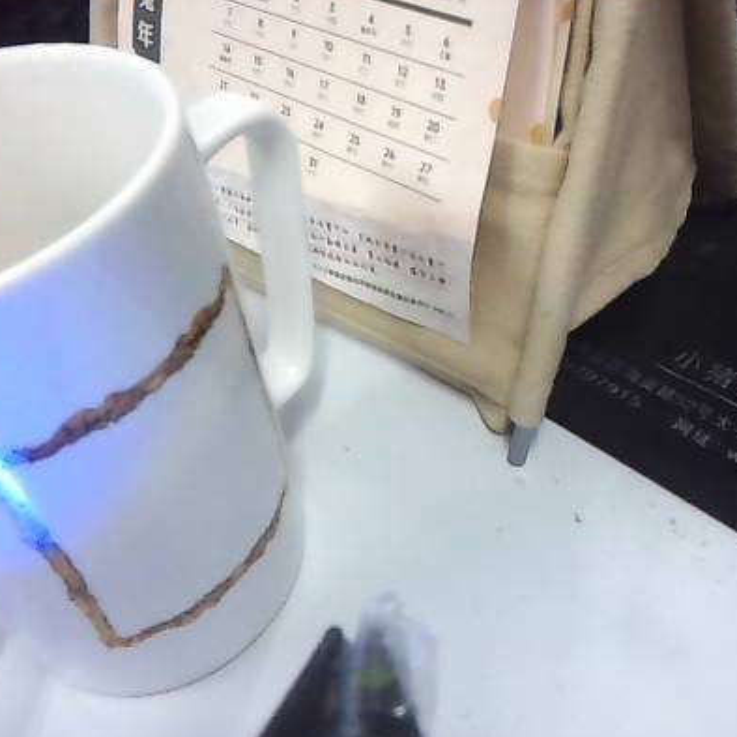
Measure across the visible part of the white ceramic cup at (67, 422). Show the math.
Actual size ≈ 13.1 cm
Edge pixels: (67, 45), (67, 678)
Size in pixels = 678 − 45 = 633 px
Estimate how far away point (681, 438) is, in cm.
22.6
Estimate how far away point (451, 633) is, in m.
0.195
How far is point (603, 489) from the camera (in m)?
0.220
